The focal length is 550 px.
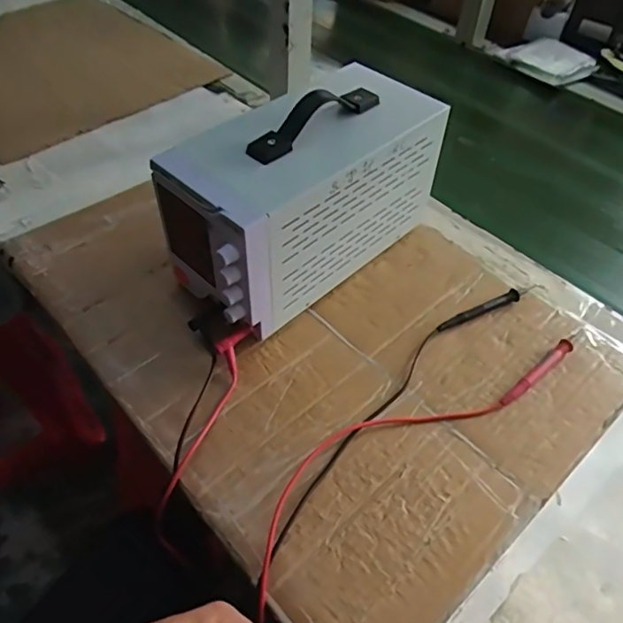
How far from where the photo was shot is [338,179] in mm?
456

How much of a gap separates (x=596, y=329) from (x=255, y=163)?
1.231 ft

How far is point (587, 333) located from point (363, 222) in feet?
0.81

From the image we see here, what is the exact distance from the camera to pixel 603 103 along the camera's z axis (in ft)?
2.95

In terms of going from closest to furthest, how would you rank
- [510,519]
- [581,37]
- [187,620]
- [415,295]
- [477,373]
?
1. [187,620]
2. [510,519]
3. [477,373]
4. [415,295]
5. [581,37]

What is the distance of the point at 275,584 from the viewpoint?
38.2 cm

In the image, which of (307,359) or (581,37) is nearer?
(307,359)

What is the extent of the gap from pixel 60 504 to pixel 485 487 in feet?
3.27

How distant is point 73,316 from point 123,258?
0.09 metres

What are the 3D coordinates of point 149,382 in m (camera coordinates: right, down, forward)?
(-0.146, 0.064, 0.493)

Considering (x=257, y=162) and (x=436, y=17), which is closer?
(x=257, y=162)

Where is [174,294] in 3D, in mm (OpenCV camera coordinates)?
(-141, -18, 562)

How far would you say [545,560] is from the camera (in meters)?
0.40

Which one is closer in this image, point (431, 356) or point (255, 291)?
point (255, 291)

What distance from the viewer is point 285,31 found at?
682mm

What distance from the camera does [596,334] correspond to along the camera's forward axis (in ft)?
1.78

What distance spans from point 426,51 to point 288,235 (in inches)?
34.71

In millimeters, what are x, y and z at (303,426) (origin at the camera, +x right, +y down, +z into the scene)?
(-6, 98, 464)

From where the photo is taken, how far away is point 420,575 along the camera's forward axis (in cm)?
39.1

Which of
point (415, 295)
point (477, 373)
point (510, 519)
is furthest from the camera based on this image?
point (415, 295)

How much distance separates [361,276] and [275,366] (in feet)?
0.47

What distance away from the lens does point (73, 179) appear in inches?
26.78

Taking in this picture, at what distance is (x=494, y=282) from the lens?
0.59 meters
